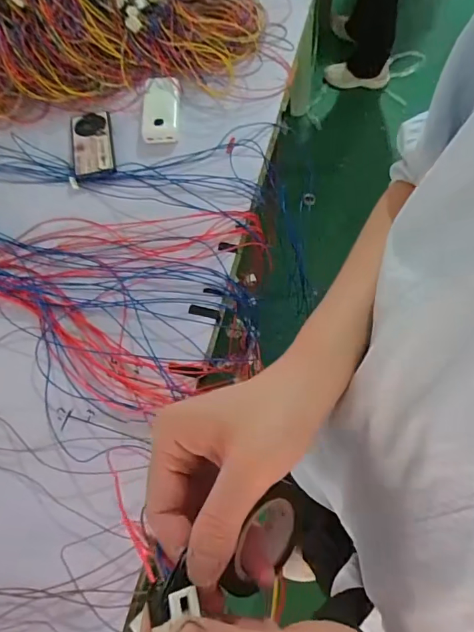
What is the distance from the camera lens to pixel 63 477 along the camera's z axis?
59.8cm

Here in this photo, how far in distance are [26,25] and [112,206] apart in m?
0.387

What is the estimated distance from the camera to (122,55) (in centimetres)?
85.5

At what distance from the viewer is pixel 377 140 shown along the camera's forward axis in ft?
5.813

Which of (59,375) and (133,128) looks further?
(133,128)

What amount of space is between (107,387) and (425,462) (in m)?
0.509

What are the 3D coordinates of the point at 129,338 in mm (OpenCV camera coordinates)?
(-161, 33, 668)

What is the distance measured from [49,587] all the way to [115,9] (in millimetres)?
964

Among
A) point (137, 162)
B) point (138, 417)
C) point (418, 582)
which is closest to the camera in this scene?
point (418, 582)

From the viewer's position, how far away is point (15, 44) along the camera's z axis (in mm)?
822

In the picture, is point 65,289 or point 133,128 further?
point 133,128

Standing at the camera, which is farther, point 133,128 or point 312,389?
point 133,128

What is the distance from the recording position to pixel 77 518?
578 mm

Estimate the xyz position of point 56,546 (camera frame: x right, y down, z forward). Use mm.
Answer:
(-228, 290, 563)

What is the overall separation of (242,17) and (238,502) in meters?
0.956

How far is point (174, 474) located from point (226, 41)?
86.1 centimetres

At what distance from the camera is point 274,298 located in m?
1.035

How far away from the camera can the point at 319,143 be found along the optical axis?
1.733m

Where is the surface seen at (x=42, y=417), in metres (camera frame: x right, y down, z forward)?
(-0.280, 0.146, 0.642)

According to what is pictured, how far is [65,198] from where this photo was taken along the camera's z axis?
2.585 ft

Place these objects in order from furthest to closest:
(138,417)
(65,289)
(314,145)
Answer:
(314,145)
(65,289)
(138,417)

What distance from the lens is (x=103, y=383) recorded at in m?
0.642

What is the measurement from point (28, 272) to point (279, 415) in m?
0.623
